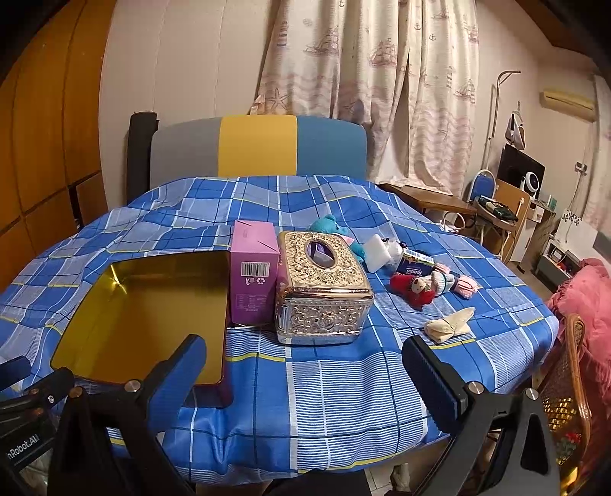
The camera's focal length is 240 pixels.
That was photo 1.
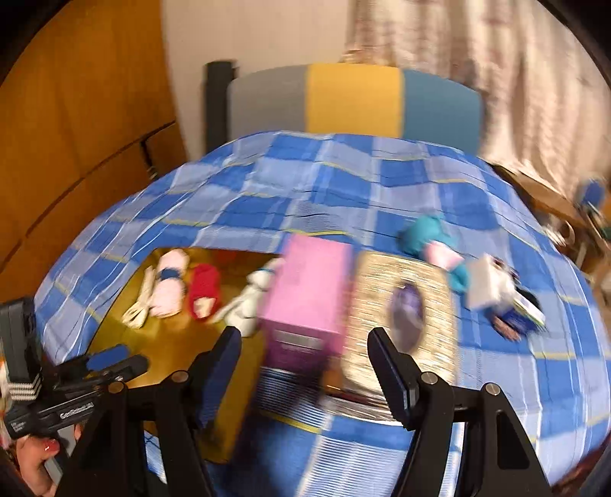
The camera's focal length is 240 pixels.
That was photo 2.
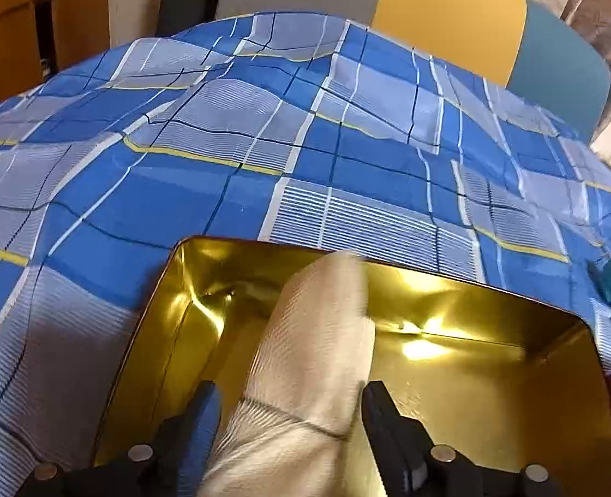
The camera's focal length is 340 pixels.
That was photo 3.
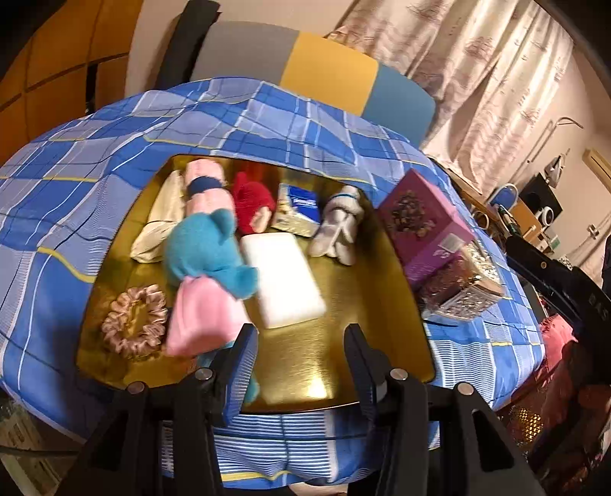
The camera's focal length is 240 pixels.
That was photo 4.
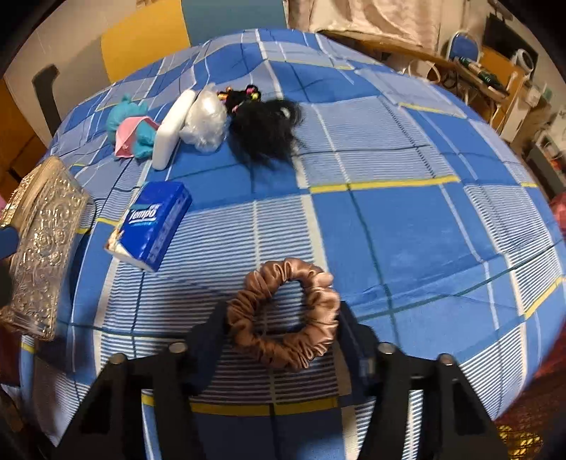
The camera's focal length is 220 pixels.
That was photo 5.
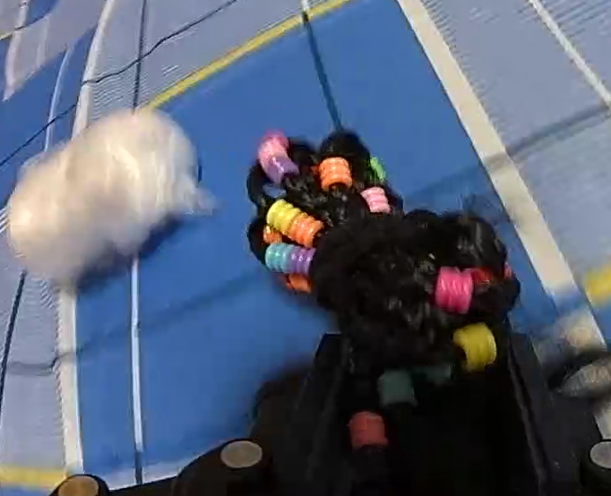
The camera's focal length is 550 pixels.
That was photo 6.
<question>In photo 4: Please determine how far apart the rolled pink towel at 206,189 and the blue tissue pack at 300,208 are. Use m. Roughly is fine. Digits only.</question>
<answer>0.11</answer>
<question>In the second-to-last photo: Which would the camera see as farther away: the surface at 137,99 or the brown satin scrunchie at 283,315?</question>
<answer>surface at 137,99</answer>
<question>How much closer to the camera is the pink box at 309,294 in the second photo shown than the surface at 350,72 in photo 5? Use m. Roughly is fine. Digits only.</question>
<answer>0.11</answer>
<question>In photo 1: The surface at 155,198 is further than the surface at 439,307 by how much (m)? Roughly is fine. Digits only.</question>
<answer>0.38</answer>
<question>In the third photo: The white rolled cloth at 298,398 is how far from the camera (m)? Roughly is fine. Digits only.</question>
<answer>0.10</answer>
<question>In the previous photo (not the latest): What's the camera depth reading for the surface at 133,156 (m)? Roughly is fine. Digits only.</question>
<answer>0.23</answer>
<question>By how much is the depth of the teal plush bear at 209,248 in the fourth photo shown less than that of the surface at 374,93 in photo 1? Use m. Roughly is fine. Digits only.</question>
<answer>0.85</answer>
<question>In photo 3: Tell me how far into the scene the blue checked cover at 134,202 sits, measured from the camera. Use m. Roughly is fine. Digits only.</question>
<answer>0.24</answer>
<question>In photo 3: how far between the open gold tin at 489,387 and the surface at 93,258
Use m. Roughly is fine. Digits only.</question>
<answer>0.28</answer>
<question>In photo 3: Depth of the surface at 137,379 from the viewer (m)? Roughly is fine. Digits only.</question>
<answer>0.12</answer>
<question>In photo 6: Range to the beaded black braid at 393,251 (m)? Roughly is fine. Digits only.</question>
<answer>0.11</answer>
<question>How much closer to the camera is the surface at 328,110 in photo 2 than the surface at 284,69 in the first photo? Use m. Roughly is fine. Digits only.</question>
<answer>0.14</answer>
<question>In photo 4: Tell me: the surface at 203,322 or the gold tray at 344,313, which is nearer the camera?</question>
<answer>surface at 203,322</answer>
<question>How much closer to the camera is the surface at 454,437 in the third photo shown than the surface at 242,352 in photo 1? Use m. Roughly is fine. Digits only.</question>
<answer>0.13</answer>
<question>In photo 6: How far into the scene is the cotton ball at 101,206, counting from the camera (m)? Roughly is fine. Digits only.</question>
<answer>0.17</answer>
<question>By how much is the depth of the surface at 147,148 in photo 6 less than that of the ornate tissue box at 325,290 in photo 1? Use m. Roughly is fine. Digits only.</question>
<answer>0.09</answer>
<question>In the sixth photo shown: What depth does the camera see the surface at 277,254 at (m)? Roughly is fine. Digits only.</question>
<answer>0.13</answer>
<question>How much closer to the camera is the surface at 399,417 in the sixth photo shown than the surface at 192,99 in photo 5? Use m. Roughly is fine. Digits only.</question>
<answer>0.09</answer>
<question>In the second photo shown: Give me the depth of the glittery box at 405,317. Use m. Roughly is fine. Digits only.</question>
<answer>0.19</answer>
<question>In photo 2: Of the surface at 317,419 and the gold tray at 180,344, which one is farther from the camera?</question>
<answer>gold tray at 180,344</answer>
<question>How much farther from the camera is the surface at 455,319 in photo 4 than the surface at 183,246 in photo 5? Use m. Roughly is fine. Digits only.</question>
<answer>0.12</answer>
